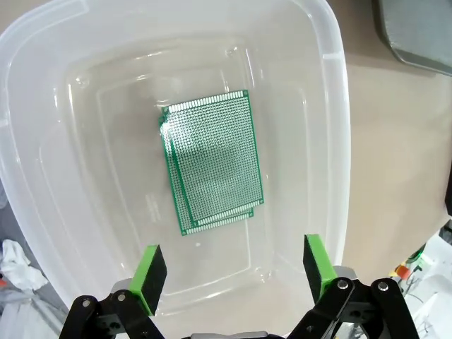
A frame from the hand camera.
I'm wondering whether the thin green PCB located at (x=210, y=130) is less wide than 4 centimetres. (yes/no) -> No
